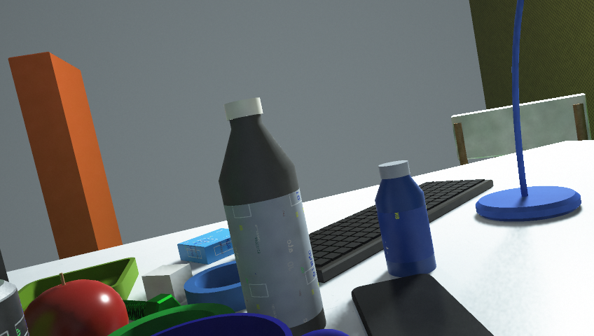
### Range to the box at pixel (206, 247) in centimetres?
63.0 cm

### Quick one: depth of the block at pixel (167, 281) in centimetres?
48.9 cm

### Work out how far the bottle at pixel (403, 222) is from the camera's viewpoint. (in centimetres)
43.1 cm

